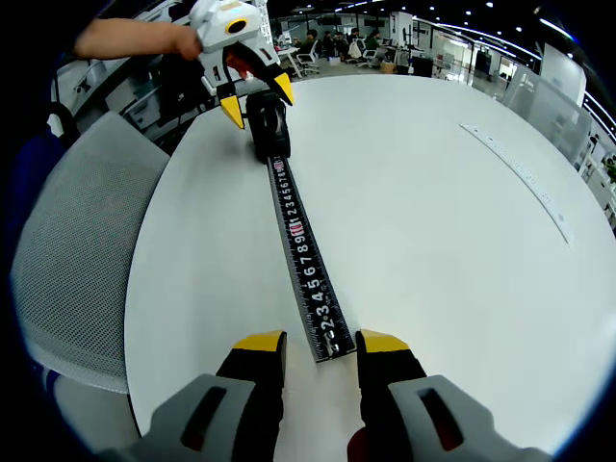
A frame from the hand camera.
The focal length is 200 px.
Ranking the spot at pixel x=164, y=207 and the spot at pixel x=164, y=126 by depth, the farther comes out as the spot at pixel x=164, y=126.
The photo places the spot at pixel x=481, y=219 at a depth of 163 mm.
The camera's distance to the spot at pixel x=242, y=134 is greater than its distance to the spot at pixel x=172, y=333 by 184 mm.
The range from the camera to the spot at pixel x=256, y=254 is 172 mm.
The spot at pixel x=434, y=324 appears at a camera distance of 121 mm.
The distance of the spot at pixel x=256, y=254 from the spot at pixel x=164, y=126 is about 1222 mm.
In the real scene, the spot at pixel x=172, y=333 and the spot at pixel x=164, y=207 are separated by 186 mm, point to point.
